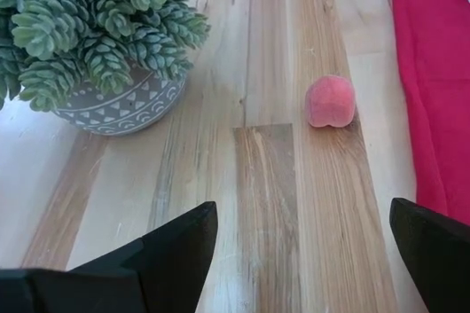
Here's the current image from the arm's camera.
**Question:** Q: how far are the fingertips from the pink peach?
a. 24 cm
b. 9 cm
c. 17 cm
d. 12 cm
**Answer:** b

